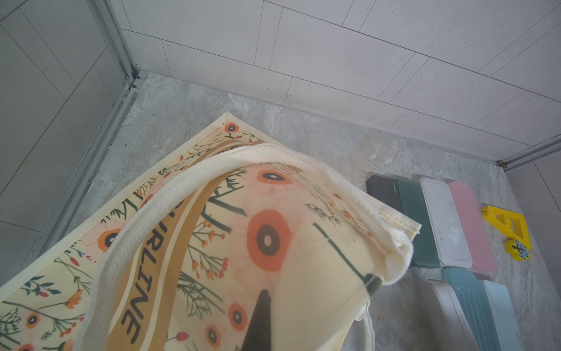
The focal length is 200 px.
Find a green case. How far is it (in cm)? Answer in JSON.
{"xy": [425, 254], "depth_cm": 41.6}
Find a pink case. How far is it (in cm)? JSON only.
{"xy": [468, 208], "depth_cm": 50.5}
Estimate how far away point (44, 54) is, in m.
0.306
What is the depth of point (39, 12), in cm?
29.1
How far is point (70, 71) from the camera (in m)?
0.350
